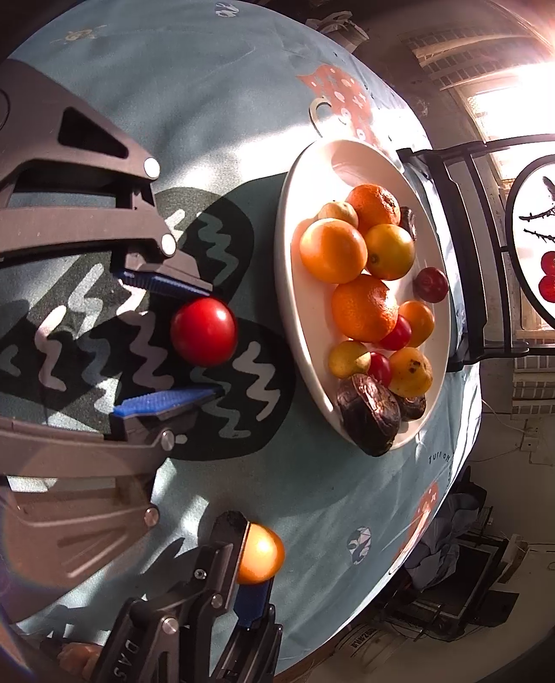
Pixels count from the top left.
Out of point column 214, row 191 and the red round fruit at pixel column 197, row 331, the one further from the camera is point column 214, row 191.
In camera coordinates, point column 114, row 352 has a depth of 0.099m.
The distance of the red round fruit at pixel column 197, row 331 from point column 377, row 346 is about 0.142m.
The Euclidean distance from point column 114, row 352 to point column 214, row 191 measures 0.100m.
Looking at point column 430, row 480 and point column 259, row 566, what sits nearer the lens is point column 259, row 566.
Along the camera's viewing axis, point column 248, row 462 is 0.139m out.
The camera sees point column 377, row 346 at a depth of 0.194m.
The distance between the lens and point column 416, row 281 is 0.256m.
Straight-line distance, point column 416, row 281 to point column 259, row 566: 0.285m.
